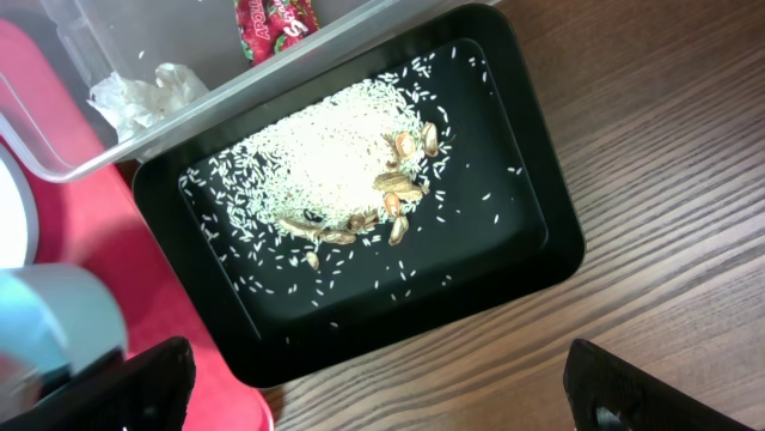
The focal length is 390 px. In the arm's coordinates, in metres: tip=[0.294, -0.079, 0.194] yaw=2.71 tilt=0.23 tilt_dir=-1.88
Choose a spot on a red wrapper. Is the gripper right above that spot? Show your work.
Red wrapper: at (277, 22)
Where the gripper would land: (388, 208)
Error right in the picture: about -0.076 m
Error up in the picture: about 0.128 m
Picture right, in the arm's axes = (cos(yaw), sin(yaw)) = (cos(2.71), sin(2.71)) = (-0.908, 0.418)
Picture up, in the arm's axes = (-sin(yaw), cos(yaw)) = (-0.418, -0.908)
Move = error right * picture right + error up * picture up = -0.076 * (-0.908, 0.418) + 0.128 * (-0.418, -0.908) = (0.016, -0.148) m
New position = tip + move = (0.294, -0.079) + (0.016, -0.148) = (0.310, -0.227) m
Length of the move = sqrt(0.016^2 + (-0.148)^2) = 0.149 m
Lined up (within 0.02 m)? 0.149 >= 0.02, so no
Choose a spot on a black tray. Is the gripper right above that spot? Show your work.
Black tray: at (282, 337)
Where the gripper would land: (388, 208)
Error right in the picture: about -0.089 m
Error up in the picture: about -0.111 m
Picture right, in the arm's axes = (cos(yaw), sin(yaw)) = (cos(2.71), sin(2.71)) = (-0.908, 0.418)
Picture up, in the arm's axes = (-sin(yaw), cos(yaw)) = (-0.418, -0.908)
Move = error right * picture right + error up * picture up = -0.089 * (-0.908, 0.418) + (-0.111) * (-0.418, -0.908) = (0.127, 0.064) m
New position = tip + move = (0.294, -0.079) + (0.127, 0.064) = (0.421, -0.015) m
Length of the move = sqrt(0.127^2 + 0.064^2) = 0.142 m
Lined up (within 0.02 m)? 0.142 >= 0.02, so no
